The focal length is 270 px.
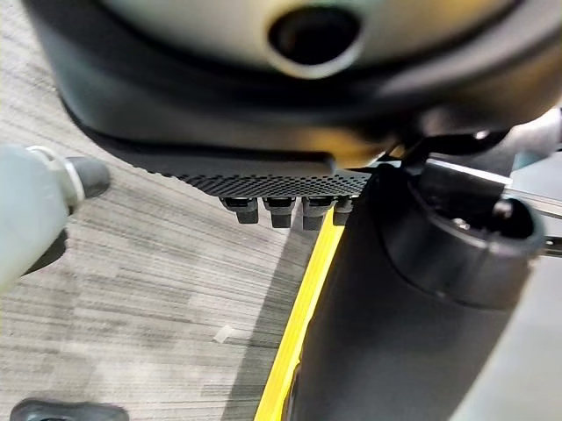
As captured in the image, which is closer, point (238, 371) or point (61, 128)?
point (61, 128)

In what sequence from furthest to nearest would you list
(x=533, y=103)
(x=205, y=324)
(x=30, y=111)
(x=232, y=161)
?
(x=205, y=324) > (x=30, y=111) > (x=232, y=161) > (x=533, y=103)

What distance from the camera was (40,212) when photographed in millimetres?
184

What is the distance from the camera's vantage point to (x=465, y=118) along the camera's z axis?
5.0 cm

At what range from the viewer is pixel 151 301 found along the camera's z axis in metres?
0.500

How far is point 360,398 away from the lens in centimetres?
7.2

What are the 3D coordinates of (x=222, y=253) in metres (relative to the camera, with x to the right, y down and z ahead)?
(-0.150, 0.065, 0.555)

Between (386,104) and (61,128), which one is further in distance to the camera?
(61,128)

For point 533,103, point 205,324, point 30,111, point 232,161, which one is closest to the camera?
point 533,103

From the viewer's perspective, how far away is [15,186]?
0.168 m

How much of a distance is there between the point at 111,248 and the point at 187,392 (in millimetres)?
340

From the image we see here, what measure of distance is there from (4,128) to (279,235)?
1.595 feet

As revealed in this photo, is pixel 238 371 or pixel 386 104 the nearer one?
pixel 386 104

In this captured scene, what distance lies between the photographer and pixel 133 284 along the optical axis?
48.2 cm

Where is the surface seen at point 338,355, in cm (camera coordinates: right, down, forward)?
(1.2, 3.6, 7.1)

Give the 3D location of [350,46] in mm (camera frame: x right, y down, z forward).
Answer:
(9, -27, 41)

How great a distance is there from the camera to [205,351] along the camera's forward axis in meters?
0.568

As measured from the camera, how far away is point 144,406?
51.9 cm

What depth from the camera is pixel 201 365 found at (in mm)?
569

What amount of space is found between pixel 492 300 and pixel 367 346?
0.030 m

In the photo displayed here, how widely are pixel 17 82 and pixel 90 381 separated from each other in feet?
1.623

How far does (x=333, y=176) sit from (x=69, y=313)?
0.549 metres

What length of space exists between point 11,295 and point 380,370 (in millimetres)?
566
